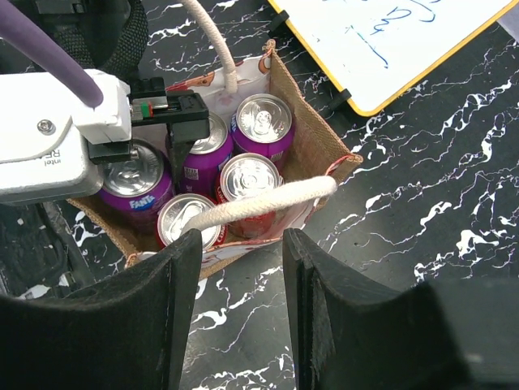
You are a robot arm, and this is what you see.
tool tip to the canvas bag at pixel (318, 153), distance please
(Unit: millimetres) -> 168 millimetres
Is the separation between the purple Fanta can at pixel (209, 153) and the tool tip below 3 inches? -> Nope
